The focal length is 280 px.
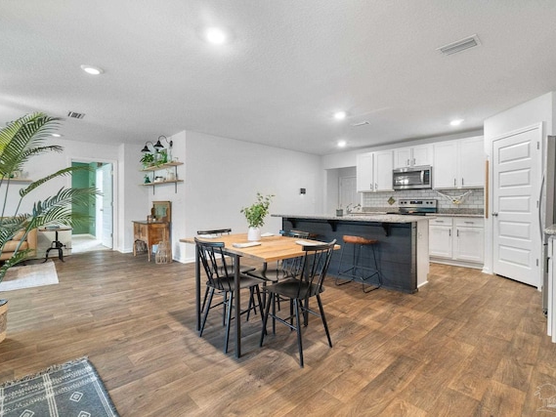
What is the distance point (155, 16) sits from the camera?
2.01 metres

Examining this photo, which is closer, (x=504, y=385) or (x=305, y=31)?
(x=504, y=385)

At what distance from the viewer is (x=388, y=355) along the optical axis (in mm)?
2126

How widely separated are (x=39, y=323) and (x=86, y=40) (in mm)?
2657

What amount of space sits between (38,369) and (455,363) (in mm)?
2992

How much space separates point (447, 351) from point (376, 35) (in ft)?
8.51

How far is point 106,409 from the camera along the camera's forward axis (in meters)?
1.57

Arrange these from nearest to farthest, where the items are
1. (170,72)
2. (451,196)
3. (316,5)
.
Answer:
1. (316,5)
2. (170,72)
3. (451,196)

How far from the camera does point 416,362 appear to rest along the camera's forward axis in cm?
203

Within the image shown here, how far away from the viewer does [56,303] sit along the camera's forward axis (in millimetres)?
3210

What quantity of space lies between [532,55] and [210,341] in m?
3.90

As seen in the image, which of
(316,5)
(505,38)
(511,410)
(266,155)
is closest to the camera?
(511,410)

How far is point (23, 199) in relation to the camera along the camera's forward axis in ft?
18.5

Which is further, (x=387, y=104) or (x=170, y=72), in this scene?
(x=387, y=104)

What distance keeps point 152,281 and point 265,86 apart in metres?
3.16

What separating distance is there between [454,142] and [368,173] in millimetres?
1804

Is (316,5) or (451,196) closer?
(316,5)

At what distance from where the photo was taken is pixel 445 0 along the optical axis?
1.88m

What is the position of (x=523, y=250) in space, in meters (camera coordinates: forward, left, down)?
(3.86, -3.41, 0.58)

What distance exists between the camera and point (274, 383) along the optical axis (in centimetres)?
180

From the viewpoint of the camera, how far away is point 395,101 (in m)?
3.75

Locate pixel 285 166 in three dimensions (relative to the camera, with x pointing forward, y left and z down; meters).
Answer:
(7.15, -0.20, -1.09)

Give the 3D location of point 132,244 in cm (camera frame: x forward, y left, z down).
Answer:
(652, 345, 85)
